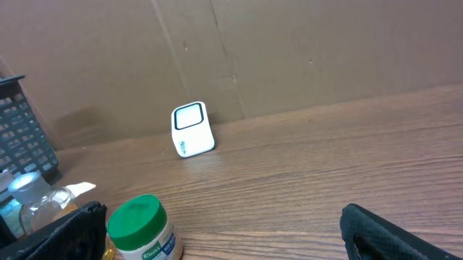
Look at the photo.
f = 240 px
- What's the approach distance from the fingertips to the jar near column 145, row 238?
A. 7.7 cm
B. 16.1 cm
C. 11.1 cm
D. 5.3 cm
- C. 11.1 cm
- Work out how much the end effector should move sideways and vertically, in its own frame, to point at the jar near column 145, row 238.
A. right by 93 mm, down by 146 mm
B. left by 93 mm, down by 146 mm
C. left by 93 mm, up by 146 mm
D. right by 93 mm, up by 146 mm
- B. left by 93 mm, down by 146 mm
